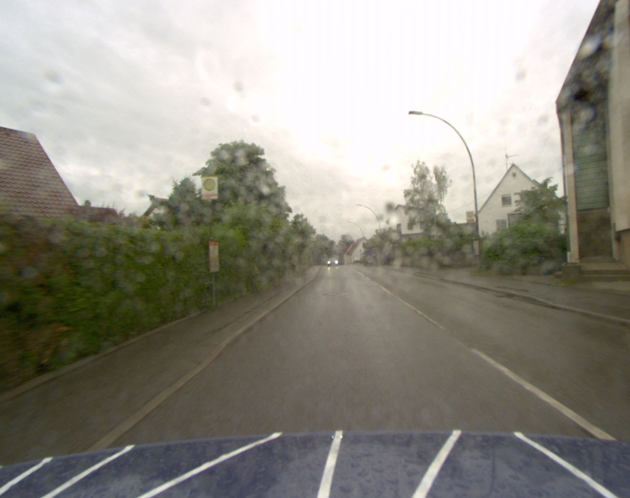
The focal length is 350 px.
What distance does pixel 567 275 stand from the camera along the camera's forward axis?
1133 cm

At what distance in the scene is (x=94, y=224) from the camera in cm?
810

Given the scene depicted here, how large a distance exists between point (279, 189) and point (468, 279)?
1686 centimetres

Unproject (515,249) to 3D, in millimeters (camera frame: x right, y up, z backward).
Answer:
(10031, -44, -16613)

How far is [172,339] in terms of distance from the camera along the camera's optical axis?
7.24 m

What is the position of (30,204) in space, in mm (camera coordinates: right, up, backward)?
(-11950, 1882, -15811)

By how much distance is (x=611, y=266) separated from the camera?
13061 mm

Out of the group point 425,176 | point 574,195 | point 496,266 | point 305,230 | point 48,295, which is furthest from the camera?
point 425,176

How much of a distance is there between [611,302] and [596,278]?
9.30 feet

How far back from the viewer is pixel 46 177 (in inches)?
702

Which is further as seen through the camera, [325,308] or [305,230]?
[305,230]

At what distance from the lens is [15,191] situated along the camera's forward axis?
629 inches

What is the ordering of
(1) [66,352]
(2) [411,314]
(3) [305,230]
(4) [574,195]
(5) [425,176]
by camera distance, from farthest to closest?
(5) [425,176] → (3) [305,230] → (4) [574,195] → (2) [411,314] → (1) [66,352]

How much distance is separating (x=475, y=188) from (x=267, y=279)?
13217 millimetres

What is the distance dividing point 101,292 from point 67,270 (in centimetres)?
71

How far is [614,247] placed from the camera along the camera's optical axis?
14183mm

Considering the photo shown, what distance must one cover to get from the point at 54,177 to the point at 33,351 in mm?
17352

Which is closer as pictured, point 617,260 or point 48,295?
point 48,295

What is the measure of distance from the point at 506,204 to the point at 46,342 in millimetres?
39622

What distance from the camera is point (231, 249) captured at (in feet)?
37.1

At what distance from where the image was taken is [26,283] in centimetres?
424

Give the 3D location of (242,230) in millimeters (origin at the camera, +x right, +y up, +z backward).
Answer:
(-2843, 729, -14417)

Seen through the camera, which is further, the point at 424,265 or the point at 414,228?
the point at 414,228
